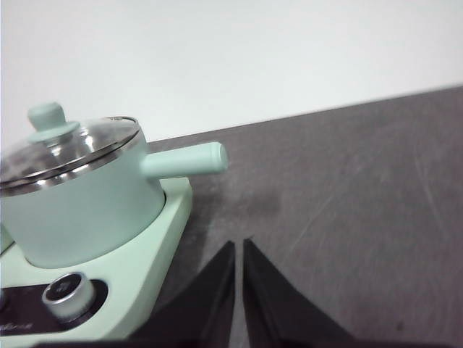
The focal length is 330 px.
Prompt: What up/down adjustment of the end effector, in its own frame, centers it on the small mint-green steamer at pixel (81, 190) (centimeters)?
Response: Down by 4.3 centimeters.

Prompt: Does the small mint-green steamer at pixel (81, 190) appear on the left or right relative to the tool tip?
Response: Left.

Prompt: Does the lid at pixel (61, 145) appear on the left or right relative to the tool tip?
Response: Left.

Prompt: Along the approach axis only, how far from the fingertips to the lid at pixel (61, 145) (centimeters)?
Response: 18.6 centimeters.

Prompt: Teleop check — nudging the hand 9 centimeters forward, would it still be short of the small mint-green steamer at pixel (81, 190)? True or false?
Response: True.

